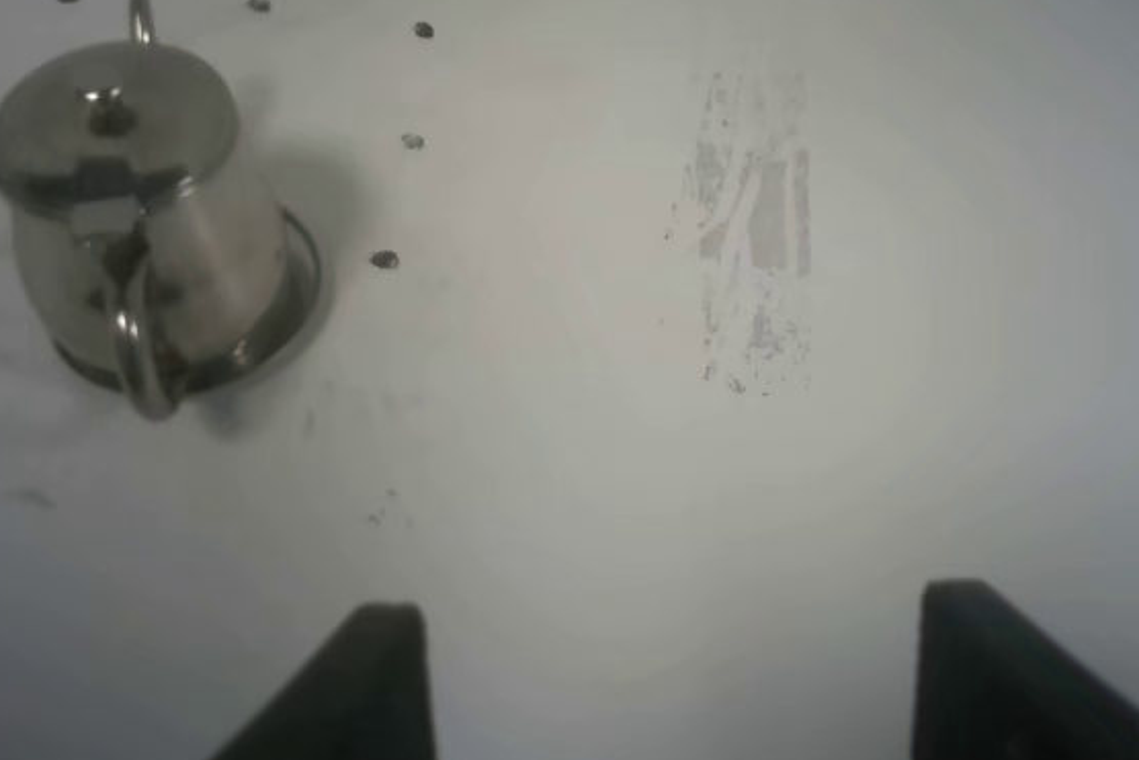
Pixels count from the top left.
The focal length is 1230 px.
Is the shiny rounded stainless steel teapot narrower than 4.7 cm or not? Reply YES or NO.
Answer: NO
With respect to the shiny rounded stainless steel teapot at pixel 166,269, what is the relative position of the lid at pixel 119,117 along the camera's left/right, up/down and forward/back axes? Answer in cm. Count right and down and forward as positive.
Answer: (-1.2, -4.5, -0.6)
